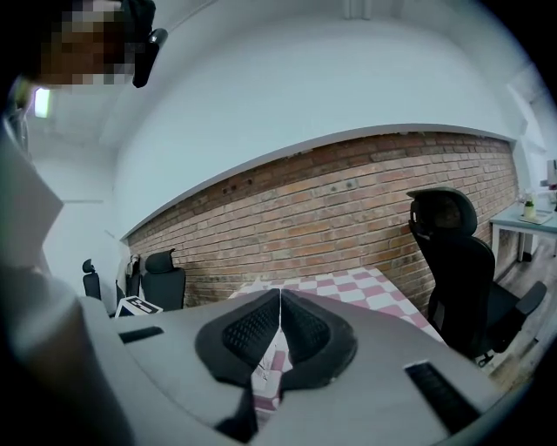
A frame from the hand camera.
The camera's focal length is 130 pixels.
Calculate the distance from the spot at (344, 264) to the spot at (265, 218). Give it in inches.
20.2
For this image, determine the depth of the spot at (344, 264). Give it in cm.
66.0
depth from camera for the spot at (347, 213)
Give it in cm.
64.2
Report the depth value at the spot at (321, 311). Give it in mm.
70
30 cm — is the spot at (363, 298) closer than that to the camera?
no
